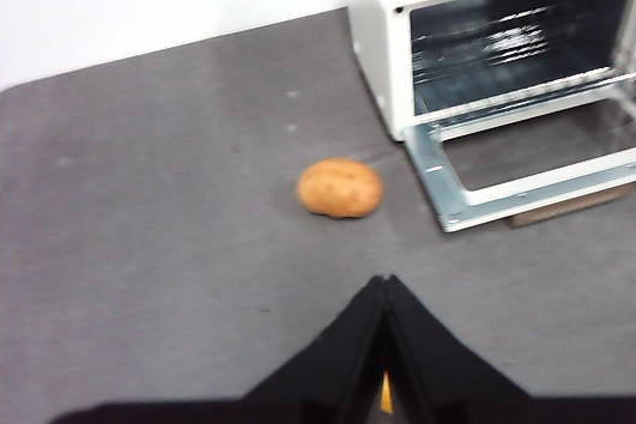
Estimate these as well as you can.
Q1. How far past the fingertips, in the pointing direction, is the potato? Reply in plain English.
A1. Along the gripper's pointing direction, the potato lies ahead of the fingertips by 42.5 centimeters.

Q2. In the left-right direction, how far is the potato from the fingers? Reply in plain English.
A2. Measured left/right from the fingertips, the potato sits 4.6 centimeters left.

